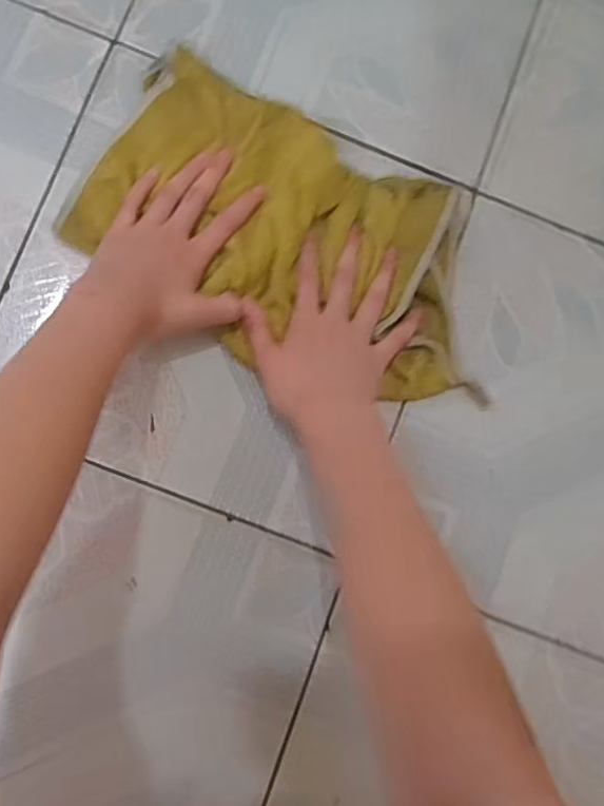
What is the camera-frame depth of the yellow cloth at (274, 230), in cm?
46.0
